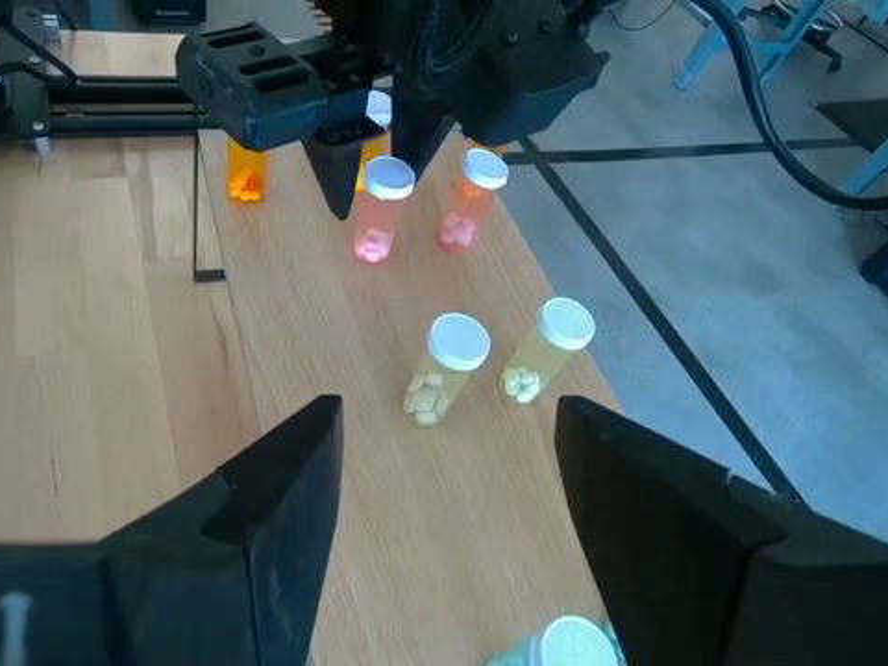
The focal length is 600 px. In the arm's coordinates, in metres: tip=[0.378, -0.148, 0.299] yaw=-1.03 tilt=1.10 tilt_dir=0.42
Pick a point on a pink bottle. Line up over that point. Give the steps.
Pink bottle: pixel (391, 178)
Spot straight below the gripper: (317, 649)
Error right in the image ≈ 0.012 m
Error up in the image ≈ 0.207 m
Image right, in the arm's axes = (cos(yaw), sin(yaw)) = (cos(-1.03), sin(-1.03)) = (0.515, -0.857)
Image up, in the arm's axes = (-sin(yaw), cos(yaw)) = (0.857, 0.515)
Move = error right · image right + error up · image up = 0.012 · (0.515, -0.857) + 0.207 · (0.857, 0.515) = (0.184, 0.096) m
Target = tip + move = (0.378, -0.148) + (0.184, 0.096) = (0.562, -0.052) m
Length of the move = √(0.184² + 0.096²) = 0.208 m
Lined up already (within 0.02 m)? 0.208 ≥ 0.02, so no
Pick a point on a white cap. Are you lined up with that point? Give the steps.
White cap: pixel (459, 341)
Spot straight below the gripper: (317, 649)
Error right in the image ≈ 0.044 m
Error up in the image ≈ 0.108 m
Image right, in the arm's axes = (cos(yaw), sin(yaw)) = (cos(-1.03), sin(-1.03)) = (0.515, -0.857)
Image up, in the arm's axes = (-sin(yaw), cos(yaw)) = (0.857, 0.515)
Move = error right · image right + error up · image up = 0.044 · (0.515, -0.857) + 0.108 · (0.857, 0.515) = (0.115, 0.018) m
Target = tip + move = (0.378, -0.148) + (0.115, 0.018) = (0.493, -0.130) m
Length of the move = √(0.115² + 0.018²) = 0.116 m
Lined up (within 0.02 m)? 0.116 ≥ 0.02, so no
